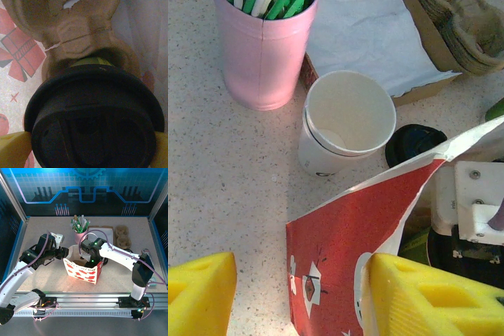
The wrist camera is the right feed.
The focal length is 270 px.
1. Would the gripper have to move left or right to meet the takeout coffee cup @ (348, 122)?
right
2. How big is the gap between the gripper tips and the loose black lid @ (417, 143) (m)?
0.327
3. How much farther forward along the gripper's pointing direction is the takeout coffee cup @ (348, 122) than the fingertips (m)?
0.247
